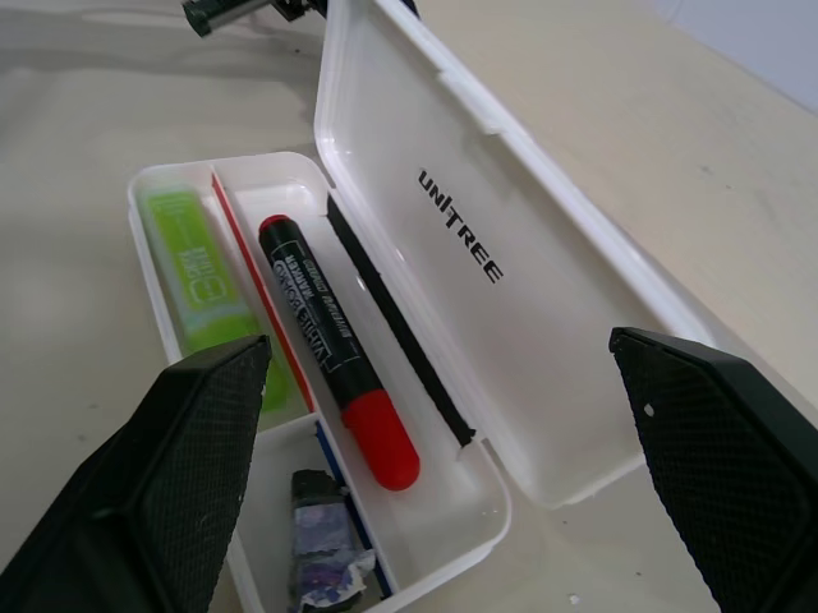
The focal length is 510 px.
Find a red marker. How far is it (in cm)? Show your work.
Location: (367, 411)
Opposite edges: (318, 362), (358, 342)
Span in the image = √((358 − 318)² + (362 − 342)²) = 45 px
Real span ≈ 1.7 cm
Distance = focal length × real span / span in the image = 510 × 1.7 / 45 = 19.3 cm
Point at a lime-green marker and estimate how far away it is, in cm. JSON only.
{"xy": [214, 316], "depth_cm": 19.7}
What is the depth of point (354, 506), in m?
0.172
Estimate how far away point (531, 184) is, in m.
0.151
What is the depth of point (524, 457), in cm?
18.9
